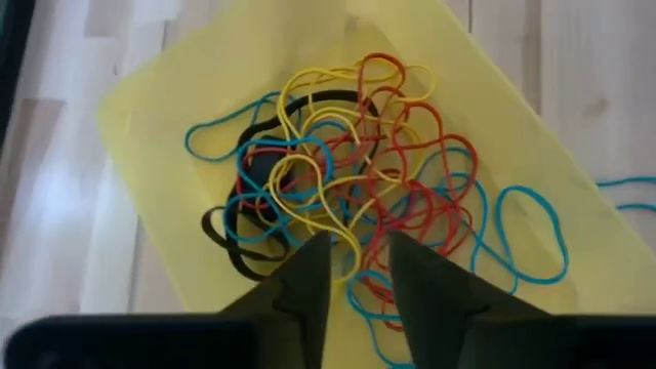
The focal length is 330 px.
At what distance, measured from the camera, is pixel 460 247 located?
0.20 meters

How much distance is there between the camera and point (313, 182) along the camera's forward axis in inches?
7.90

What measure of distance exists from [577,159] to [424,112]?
97 millimetres

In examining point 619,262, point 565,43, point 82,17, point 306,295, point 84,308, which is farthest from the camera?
point 82,17

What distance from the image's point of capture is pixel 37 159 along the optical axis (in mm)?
262

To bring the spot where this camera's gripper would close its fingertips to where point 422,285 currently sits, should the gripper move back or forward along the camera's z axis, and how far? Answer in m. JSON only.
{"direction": "back", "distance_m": 0.033}

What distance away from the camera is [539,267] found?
0.19m

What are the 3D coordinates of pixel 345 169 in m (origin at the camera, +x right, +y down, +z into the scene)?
(0.009, -0.011, 0.200)

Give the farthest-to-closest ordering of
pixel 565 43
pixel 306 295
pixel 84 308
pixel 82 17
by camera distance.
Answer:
pixel 82 17
pixel 84 308
pixel 565 43
pixel 306 295

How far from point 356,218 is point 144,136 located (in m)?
0.16

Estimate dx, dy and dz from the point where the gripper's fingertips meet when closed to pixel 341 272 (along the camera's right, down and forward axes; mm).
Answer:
(-3, 34, 99)

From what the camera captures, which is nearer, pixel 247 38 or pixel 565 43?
pixel 565 43

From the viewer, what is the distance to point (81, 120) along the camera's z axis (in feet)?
0.86

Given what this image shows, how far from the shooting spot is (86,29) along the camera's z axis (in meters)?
0.27

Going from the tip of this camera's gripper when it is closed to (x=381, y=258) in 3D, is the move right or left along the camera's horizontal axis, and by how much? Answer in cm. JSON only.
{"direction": "right", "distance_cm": 2.1}

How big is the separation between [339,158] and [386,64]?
0.232 ft

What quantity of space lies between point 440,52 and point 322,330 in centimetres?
17.1

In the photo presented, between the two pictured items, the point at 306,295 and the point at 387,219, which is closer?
the point at 306,295

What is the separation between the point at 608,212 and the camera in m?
0.15

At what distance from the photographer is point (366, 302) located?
204 millimetres

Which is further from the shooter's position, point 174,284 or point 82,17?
point 82,17

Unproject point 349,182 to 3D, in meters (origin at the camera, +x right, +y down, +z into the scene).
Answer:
(0.011, -0.003, 0.197)

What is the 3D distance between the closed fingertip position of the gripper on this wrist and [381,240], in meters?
0.10

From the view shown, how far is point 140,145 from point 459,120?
8.46 inches

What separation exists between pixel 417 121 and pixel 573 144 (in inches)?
3.80

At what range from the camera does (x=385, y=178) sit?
193mm

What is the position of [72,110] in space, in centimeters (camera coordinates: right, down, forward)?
(-20.8, -6.2, 26.4)
